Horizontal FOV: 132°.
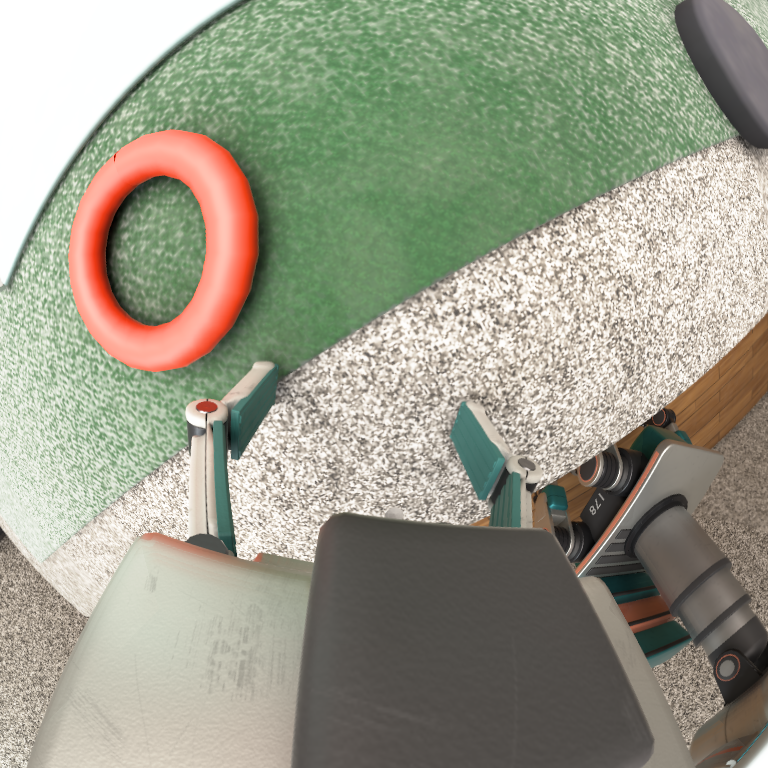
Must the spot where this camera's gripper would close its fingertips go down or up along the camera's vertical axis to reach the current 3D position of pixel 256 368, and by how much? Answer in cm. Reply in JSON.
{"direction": "up", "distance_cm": 2.3}

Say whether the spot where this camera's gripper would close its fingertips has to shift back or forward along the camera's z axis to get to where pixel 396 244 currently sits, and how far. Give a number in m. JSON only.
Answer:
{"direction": "back", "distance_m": 0.022}

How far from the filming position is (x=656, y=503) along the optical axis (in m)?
0.519

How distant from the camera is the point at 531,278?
16.2cm

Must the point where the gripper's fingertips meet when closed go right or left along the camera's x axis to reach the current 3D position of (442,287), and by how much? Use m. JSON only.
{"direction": "right", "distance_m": 0.038}

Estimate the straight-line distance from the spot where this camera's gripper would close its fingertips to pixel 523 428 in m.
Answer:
0.100

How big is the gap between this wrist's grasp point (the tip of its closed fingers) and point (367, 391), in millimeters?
19

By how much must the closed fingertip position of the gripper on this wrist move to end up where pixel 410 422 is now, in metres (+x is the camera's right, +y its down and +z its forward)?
(0.024, 0.008, 0.022)

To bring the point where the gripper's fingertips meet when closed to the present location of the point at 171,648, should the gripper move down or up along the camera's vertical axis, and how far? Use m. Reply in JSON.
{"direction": "down", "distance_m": 0.020}

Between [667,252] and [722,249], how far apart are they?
2.89 inches

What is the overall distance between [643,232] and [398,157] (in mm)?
155

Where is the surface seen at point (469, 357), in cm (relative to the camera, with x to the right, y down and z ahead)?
(4.7, -1.5, 17.9)

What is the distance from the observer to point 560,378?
0.600 feet

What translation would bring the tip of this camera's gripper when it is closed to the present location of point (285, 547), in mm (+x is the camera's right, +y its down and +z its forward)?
(-71, 117, 66)

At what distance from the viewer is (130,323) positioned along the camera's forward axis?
148 millimetres

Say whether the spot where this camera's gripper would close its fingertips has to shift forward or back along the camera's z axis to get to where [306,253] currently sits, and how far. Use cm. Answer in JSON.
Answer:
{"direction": "back", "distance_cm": 2.0}

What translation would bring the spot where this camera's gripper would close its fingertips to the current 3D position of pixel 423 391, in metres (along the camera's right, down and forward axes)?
(0.030, -0.011, 0.015)

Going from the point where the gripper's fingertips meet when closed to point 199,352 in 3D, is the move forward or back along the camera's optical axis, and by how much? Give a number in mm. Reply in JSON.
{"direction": "back", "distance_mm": 23}

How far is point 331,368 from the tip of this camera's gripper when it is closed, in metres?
0.033

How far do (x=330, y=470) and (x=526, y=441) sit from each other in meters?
0.128
